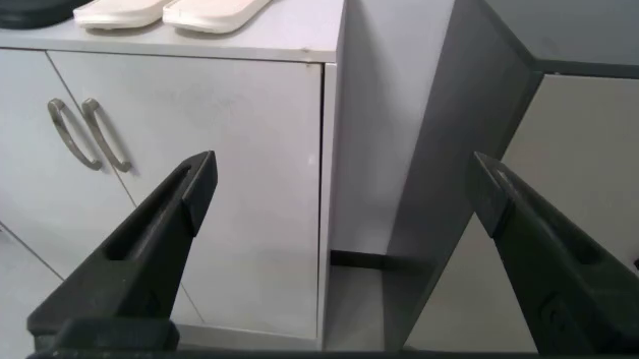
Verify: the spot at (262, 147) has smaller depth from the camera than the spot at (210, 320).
yes
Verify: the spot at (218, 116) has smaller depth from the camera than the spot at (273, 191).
yes
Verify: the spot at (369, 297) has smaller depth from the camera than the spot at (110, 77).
no
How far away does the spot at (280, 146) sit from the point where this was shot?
44.4 cm
